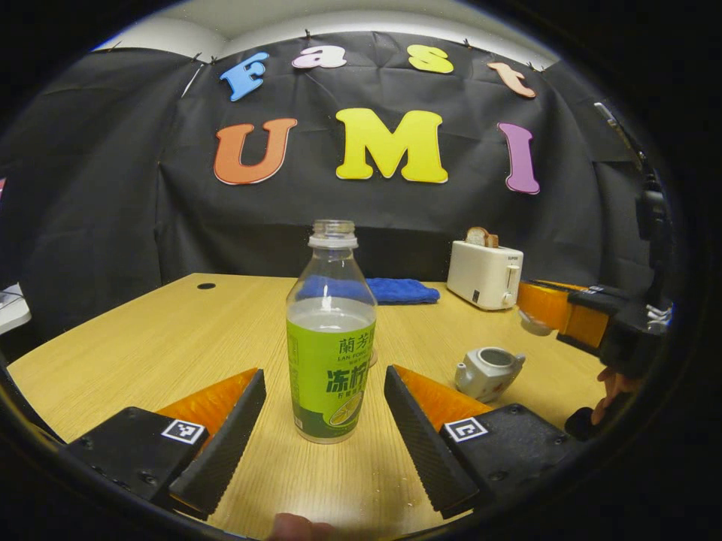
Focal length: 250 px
Prompt: Does the camera see the spot at pixel <209, 337> from a shorter distance than the spot at pixel <434, 125>?
Response: Yes.

Prompt: The spot at pixel <495, 159> farther than the spot at pixel <377, 376> by? Give it in cm.
Response: 39.1

Prompt: Out of the spot at pixel <499, 412> and the spot at pixel <472, 382>, which is closer in?
Response: spot at pixel <499, 412>

Prompt: Where along the depth axis is the spot at pixel <118, 303>, counting from the camera? Give it in cm.
Response: 49.6

Prompt: I need the actual distance from the spot at pixel <209, 337> to the spot at pixel <434, 125>, not the on-screen one. Give it in cm.
Response: 88.8

Prompt: I'd like to know the distance between the spot at pixel <472, 382> and the spot at pixel <499, 412>. Give it in cm.
Response: 14.8

Prompt: How much is the distance from the spot at pixel <118, 303> to the spot at pixel <495, 159>? Give it in cm.
Response: 143.1

